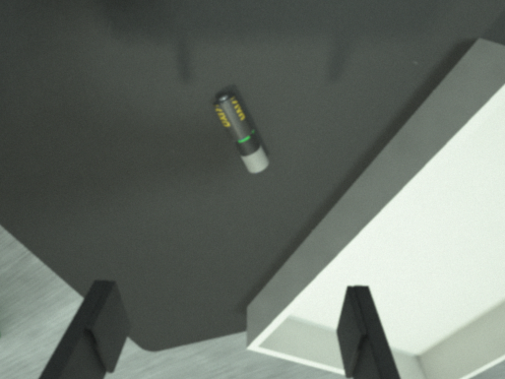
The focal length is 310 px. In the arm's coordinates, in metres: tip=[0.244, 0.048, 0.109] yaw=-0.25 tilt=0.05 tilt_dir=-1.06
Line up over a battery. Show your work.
Battery: pixel (241, 132)
Spot straight below the gripper: (242, 142)
Gap right in the image ≈ 0.000 m
Gap up in the image ≈ 0.006 m
Image right, in the arm's axes = (cos(yaw), sin(yaw)) = (cos(-0.25), sin(-0.25)) = (0.969, -0.247)
Image up, in the arm's axes = (-sin(yaw), cos(yaw)) = (0.247, 0.969)
Move = gap right × image right + gap up × image up = 0.000 × (0.969, -0.247) + 0.006 × (0.247, 0.969) = (0.001, 0.006) m
New position = tip + move = (0.244, 0.048) + (0.001, 0.006) = (0.245, 0.054) m
Length of the move = √(0.001² + 0.006²) = 0.006 m
Lined up to begin with (within 0.02 m)? 0.006 < 0.02, so yes
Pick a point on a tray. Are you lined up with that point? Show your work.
Tray: pixel (451, 237)
Spot straight below the gripper: (242, 142)
Gap right in the image ≈ 0.165 m
Gap up in the image ≈ -0.091 m
Image right, in the arm's axes = (cos(yaw), sin(yaw)) = (cos(-0.25), sin(-0.25)) = (0.969, -0.247)
Image up, in the arm's axes = (-sin(yaw), cos(yaw)) = (0.247, 0.969)
Move = gap right × image right + gap up × image up = 0.165 × (0.969, -0.247) + (-0.091) × (0.247, 0.969) = (0.137, -0.129) m
New position = tip + move = (0.244, 0.048) + (0.137, -0.129) = (0.381, -0.081) m
Length of the move = √(0.137² + (-0.129)²) = 0.188 m
Lined up (within 0.02 m)? 0.188 ≥ 0.02, so no
